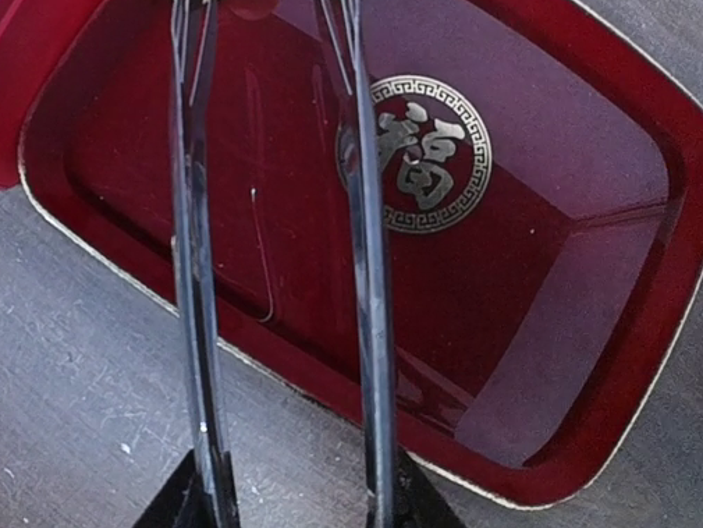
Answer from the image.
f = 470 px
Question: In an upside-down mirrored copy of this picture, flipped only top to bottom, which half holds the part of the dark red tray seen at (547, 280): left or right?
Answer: right

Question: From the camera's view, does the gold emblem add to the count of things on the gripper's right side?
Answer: yes

